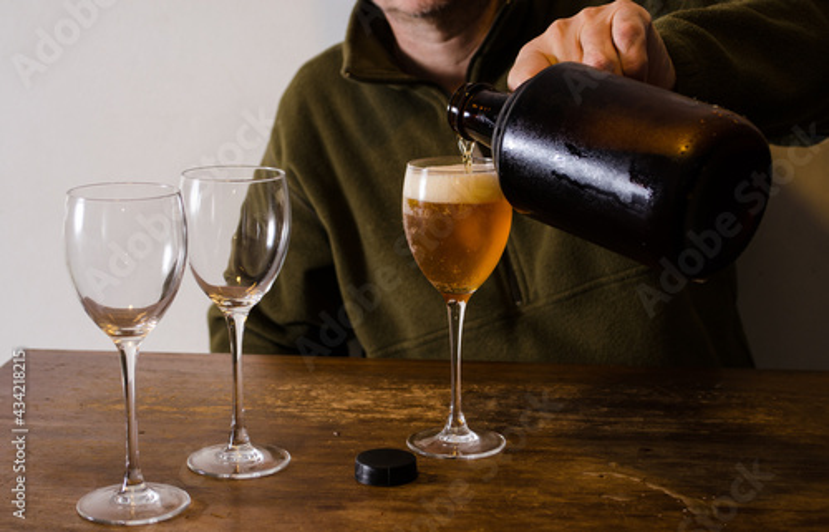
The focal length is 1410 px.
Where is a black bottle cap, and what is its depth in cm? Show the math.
Location: (385, 468)
Opposite edges: (355, 468), (416, 466)
Apparent size = √((416 − 355)² + (468 − 466)²) = 61 px
Physical size ≈ 3.9 cm
Depth = focal length × physical size / apparent size = 1410 × 3.9 / 61 = 90.1 cm
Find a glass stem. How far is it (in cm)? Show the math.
Location: (130, 415)
Opposite edges: (128, 340), (133, 489)
Apparent size = √((133 − 128)² + (489 − 340)²) = 149 px
Physical size ≈ 9.3 cm
Depth = focal length × physical size / apparent size = 1410 × 9.3 / 149 = 88.0 cm
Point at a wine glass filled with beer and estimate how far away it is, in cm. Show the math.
Location: (456, 270)
Opposite edges: (453, 158), (456, 456)
Apparent size = √((456 − 453)² + (456 − 158)²) = 298 px
Physical size ≈ 20.6 cm
Depth = focal length × physical size / apparent size = 1410 × 20.6 / 298 = 97.5 cm
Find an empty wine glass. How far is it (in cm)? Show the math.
Location: (128, 312)
Opposite edges: (125, 186), (135, 524)
Apparent size = √((135 − 125)² + (524 − 186)²) = 338 px
Physical size ≈ 20.2 cm
Depth = focal length × physical size / apparent size = 1410 × 20.2 / 338 = 84.3 cm
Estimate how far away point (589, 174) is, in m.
0.846
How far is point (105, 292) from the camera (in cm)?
84.3
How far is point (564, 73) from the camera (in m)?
0.884
